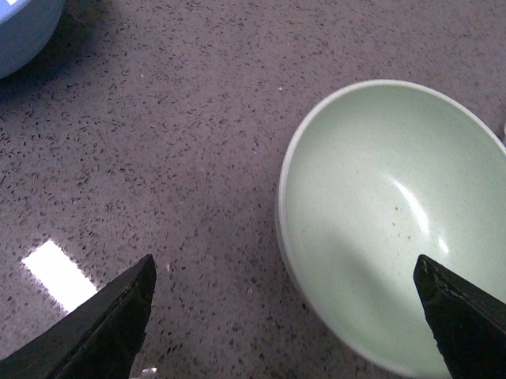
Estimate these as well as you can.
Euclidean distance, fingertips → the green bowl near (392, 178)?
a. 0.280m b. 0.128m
b
